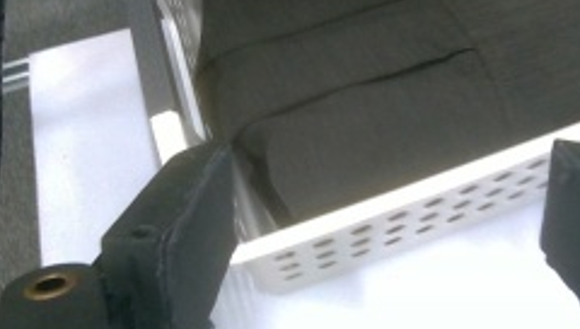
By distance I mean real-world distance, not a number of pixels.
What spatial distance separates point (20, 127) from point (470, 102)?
1.160m

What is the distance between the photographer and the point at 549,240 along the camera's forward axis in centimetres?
10.1

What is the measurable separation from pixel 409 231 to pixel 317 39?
3.57 inches

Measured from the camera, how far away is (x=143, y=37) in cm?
20.9

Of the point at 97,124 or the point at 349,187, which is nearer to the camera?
the point at 349,187

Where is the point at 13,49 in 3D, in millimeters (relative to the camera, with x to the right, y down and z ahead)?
(-652, -273, 1284)

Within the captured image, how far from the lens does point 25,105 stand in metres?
1.194

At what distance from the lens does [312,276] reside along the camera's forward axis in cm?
23.0

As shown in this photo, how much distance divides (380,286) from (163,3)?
0.532 feet

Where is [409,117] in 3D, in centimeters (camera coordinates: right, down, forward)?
(4.7, -1.8, 20.2)

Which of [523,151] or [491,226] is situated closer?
[523,151]

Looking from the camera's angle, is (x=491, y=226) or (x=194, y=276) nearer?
(x=194, y=276)

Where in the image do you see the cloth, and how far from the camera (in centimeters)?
(448, 37), 21.7 centimeters

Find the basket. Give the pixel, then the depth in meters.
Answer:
[499,192], 0.217 meters

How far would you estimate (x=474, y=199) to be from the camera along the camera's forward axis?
8.31 inches

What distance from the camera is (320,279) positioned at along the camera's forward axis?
239 millimetres

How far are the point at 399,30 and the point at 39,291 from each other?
18.8 centimetres

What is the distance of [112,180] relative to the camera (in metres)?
0.279

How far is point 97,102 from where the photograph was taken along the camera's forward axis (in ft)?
0.999
